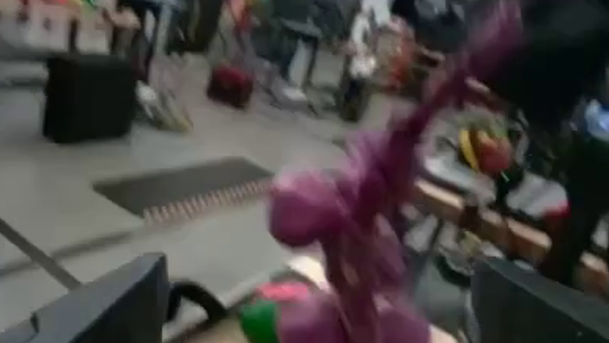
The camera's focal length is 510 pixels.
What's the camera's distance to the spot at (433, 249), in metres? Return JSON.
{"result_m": 2.67}
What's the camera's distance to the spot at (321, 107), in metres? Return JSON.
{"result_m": 5.86}
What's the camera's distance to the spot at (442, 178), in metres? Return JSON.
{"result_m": 1.93}
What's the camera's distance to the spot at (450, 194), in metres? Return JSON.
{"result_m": 1.80}
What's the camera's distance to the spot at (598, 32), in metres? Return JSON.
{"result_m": 0.26}
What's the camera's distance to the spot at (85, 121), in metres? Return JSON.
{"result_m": 3.29}
